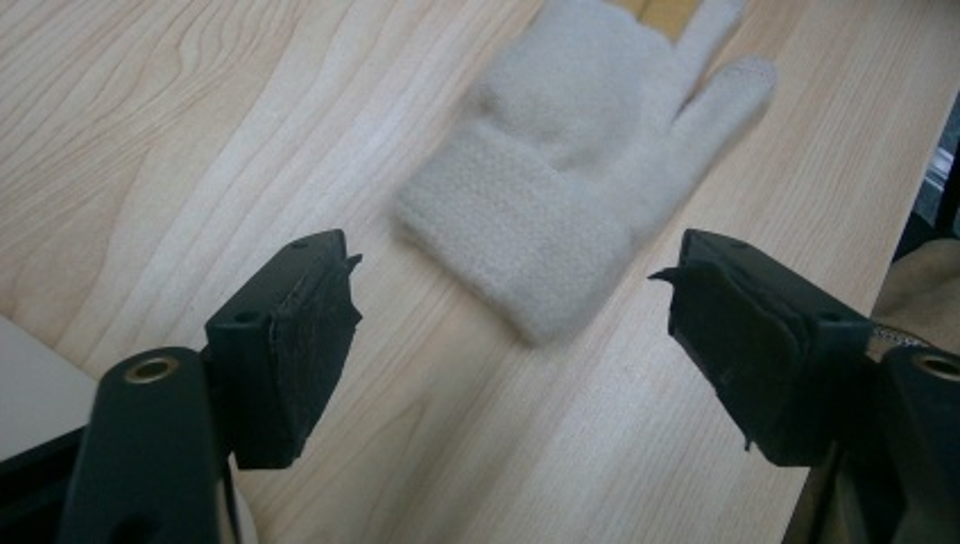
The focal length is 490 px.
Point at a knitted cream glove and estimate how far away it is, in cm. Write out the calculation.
Pixel: (569, 164)
Endpoints: (497, 59), (675, 203)
Size in the image = √((675 − 497)² + (203 − 59)²) = 229 px
Physical size ≈ 8.6 cm
Depth = focal length × physical size / size in the image = 490 × 8.6 / 229 = 18.4 cm
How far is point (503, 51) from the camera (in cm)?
18.0
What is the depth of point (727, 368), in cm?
8.7
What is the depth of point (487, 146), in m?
0.17
